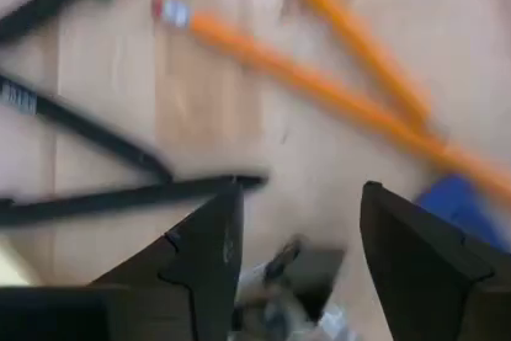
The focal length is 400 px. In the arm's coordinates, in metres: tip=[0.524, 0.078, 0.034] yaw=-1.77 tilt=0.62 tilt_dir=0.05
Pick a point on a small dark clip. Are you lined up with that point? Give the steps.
Small dark clip: pixel (288, 286)
Going straight down, the gripper lands at: (319, 214)
Error right in the picture ≈ -0.011 m
Error up in the picture ≈ -0.026 m
Picture right, in the arm's axes = (cos(yaw), sin(yaw)) = (cos(-1.77), sin(-1.77)) = (-0.198, -0.980)
Picture up, in the arm's axes = (-sin(yaw), cos(yaw)) = (0.980, -0.198)
Move = error right × picture right + error up × picture up = -0.011 × (-0.198, -0.980) + (-0.026) × (0.980, -0.198) = (-0.023, 0.016) m
Target = tip + move = (0.524, 0.078) + (-0.023, 0.016) = (0.501, 0.094) m
Distance to move = √((-0.023)² + 0.016²) = 0.028 m
Lined up (within 0.02 m)? 0.028 ≥ 0.02, so no
